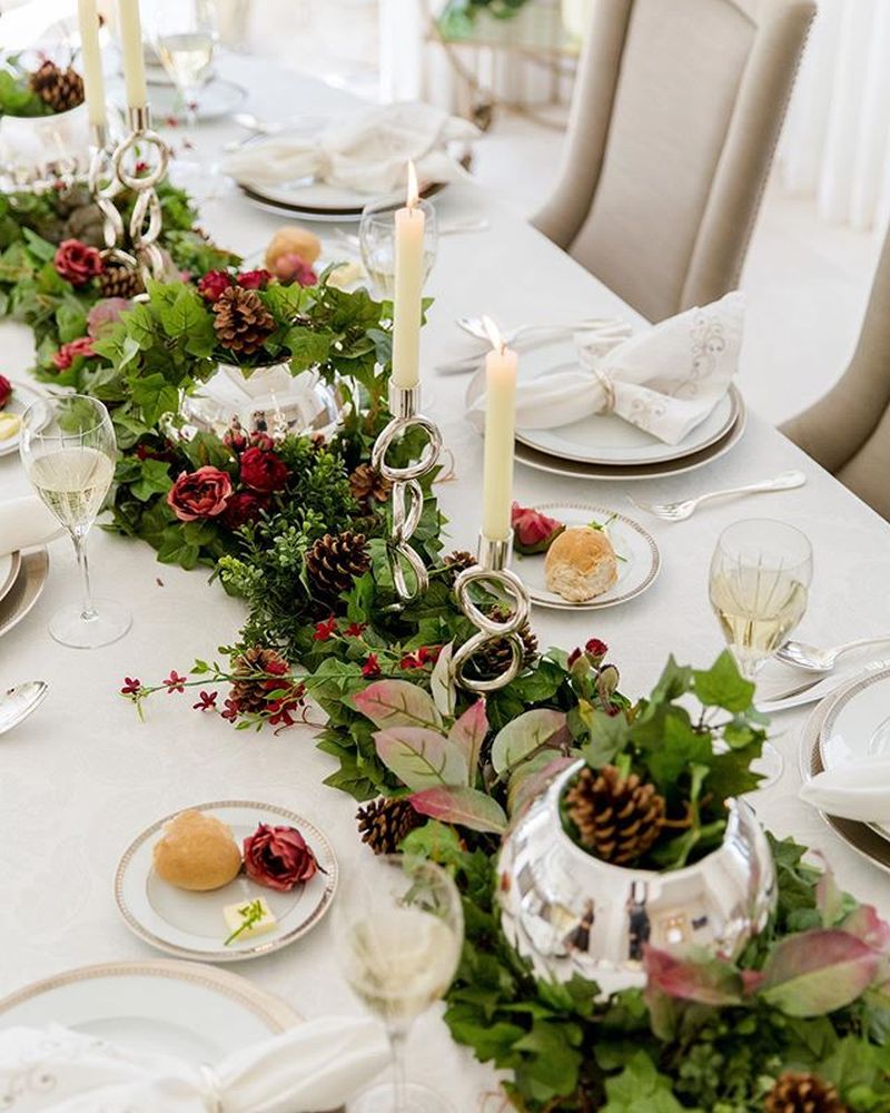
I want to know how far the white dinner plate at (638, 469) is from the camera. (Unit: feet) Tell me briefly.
It's 7.3 feet away.
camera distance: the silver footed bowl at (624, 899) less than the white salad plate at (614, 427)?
Yes.
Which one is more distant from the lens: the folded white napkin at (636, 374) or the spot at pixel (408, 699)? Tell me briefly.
The folded white napkin at (636, 374) is further away.
